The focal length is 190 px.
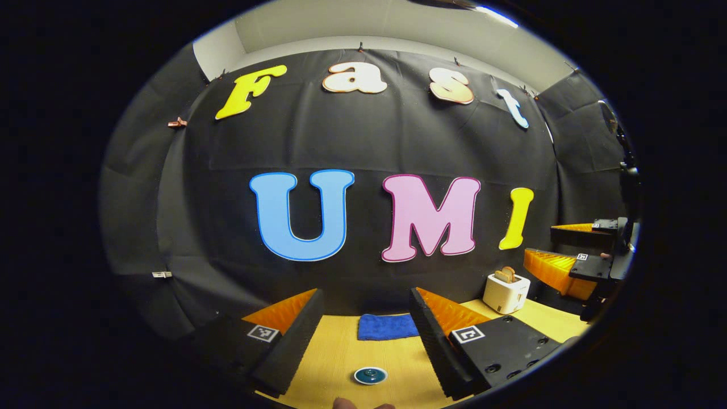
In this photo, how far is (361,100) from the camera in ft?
1.751

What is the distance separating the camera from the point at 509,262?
24.49 inches

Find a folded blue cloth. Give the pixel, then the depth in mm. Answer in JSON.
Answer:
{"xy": [388, 326], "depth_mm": 583}

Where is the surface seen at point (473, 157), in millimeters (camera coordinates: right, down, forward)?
(385, -212, 565)

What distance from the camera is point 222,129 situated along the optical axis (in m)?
0.473

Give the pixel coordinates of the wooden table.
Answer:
[341, 352]

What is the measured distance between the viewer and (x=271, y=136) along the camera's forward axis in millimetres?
507

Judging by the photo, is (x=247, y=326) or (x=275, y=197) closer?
(x=247, y=326)

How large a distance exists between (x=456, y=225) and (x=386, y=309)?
0.478 meters

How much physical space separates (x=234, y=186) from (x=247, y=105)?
1.223ft

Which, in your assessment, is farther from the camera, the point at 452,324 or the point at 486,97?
the point at 486,97

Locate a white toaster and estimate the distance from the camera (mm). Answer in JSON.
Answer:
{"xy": [505, 291], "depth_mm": 491}

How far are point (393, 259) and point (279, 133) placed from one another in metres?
0.612

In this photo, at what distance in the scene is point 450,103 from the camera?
1.802ft

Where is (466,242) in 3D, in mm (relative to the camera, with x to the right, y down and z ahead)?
(364, 144, 597)

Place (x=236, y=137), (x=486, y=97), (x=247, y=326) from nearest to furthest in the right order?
(x=247, y=326), (x=236, y=137), (x=486, y=97)

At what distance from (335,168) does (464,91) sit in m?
0.677

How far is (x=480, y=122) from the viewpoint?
55.7 centimetres

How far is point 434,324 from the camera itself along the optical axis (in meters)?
0.084

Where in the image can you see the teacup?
(370, 375)

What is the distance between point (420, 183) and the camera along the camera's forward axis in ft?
1.837
